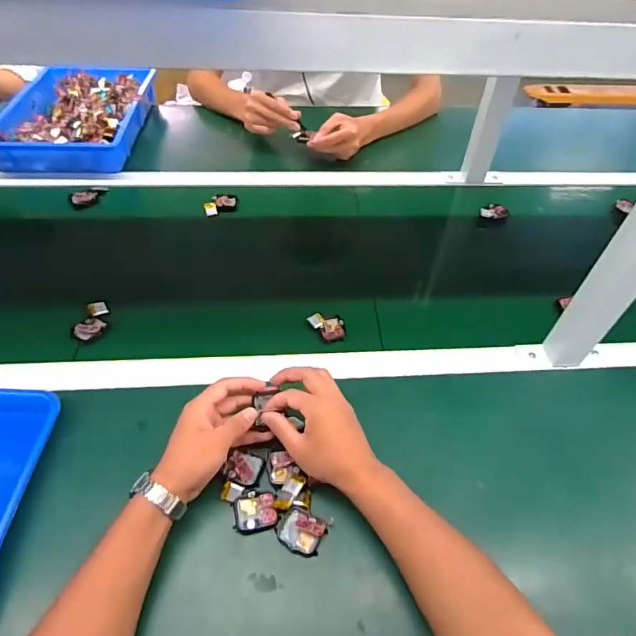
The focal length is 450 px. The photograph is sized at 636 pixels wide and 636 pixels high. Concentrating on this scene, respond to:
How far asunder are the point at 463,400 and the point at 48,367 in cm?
68.9

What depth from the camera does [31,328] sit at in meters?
1.023

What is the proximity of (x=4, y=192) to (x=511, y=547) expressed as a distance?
50.00 inches

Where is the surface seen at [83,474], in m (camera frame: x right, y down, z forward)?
(-0.260, 0.174, 0.511)

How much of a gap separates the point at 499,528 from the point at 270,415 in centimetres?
27.4

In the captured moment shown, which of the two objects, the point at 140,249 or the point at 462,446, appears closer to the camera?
the point at 462,446

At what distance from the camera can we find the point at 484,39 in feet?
1.099

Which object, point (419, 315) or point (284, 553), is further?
point (419, 315)

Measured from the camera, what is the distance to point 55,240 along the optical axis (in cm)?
115.7

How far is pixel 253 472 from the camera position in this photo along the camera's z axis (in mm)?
496

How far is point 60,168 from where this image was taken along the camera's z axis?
820 millimetres

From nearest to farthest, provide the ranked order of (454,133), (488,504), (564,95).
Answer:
(488,504)
(454,133)
(564,95)

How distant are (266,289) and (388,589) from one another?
1.064 m

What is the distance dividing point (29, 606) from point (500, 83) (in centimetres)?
92.6

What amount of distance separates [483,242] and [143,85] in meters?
0.846

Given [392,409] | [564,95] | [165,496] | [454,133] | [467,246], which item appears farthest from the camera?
[564,95]

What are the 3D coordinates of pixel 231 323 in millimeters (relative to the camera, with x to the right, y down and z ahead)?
(-122, 7, 642)

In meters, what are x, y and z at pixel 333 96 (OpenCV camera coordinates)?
(0.040, -0.549, 1.111)

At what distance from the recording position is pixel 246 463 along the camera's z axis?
1.636ft

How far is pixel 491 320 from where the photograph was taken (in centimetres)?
116.1

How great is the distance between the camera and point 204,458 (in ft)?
1.480

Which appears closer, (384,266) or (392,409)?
(392,409)

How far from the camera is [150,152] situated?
3.192 ft
